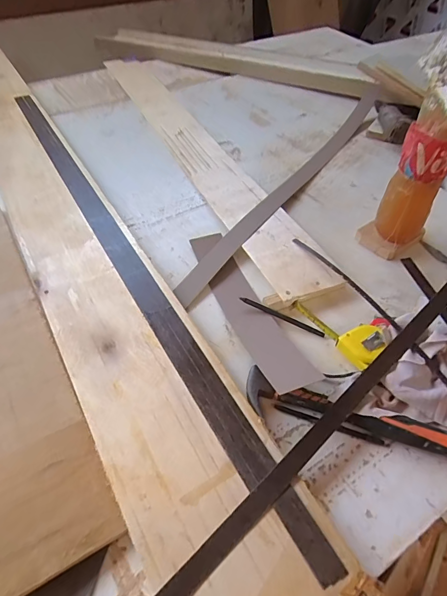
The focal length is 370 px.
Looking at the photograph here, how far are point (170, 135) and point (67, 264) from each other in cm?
50.1

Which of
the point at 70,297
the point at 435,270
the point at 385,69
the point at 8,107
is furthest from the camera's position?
the point at 8,107

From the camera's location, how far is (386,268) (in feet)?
2.131

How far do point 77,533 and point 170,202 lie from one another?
1.922 feet

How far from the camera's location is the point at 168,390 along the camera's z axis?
18.50 inches

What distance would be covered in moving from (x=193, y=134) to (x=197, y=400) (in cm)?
73.3

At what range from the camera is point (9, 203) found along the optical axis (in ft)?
2.360

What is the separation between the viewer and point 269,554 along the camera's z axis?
36.3cm

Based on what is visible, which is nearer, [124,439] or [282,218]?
[124,439]

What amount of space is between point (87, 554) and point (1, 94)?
46.78 inches

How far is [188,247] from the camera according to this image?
0.675m

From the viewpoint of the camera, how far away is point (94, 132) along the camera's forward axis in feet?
3.189

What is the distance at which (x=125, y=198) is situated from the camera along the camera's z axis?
77.6 cm

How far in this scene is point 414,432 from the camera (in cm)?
43.9

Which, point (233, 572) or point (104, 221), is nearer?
point (233, 572)

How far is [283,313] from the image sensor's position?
1.911 ft

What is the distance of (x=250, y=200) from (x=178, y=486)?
1.777 feet

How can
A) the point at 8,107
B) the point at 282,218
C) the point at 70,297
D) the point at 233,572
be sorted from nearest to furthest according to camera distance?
1. the point at 233,572
2. the point at 70,297
3. the point at 282,218
4. the point at 8,107

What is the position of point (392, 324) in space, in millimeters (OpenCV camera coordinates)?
(239, 37, 527)

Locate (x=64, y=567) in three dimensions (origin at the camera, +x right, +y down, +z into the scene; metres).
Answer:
(-0.151, 0.256, 0.354)

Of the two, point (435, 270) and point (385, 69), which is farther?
point (385, 69)

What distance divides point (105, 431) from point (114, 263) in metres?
0.283

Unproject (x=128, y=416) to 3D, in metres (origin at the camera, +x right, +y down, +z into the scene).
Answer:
(-0.114, 0.142, 0.447)
